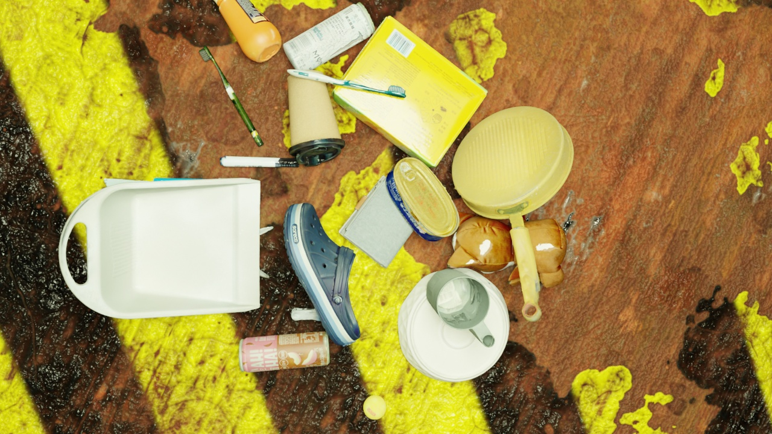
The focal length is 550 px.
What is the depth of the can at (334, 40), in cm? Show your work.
Edges: (289, 61), (369, 15)
Physical size across the view ~ 15.2 cm
Size in the image = sqrt((369 - 289)**2 + (61 - 15)**2) = 92 px
Distance = focal length * physical size / size in the image = 550 * 15.2 / 92 = 90.9 cm
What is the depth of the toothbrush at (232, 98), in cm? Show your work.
Edges: (202, 48), (263, 145)
Physical size across the view ~ 19.0 cm
Size in the image = sqrt((263 - 202)**2 + (145 - 48)**2) = 115 px
Distance = focal length * physical size / size in the image = 550 * 19.0 / 115 = 90.9 cm
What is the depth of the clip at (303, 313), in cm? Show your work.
Edges: (290, 315), (319, 315)
Physical size across the view ~ 4.9 cm
Size in the image = 319 - 290 = 29 px
Distance = focal length * physical size / size in the image = 550 * 4.9 / 29 = 92.9 cm
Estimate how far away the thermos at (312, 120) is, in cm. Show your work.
Edges: (314, 80), (316, 165)
Physical size across the view ~ 13.9 cm
Size in the image = sqrt((316 - 314)**2 + (165 - 80)**2) = 85 px
Distance = focal length * physical size / size in the image = 550 * 13.9 / 85 = 89.9 cm
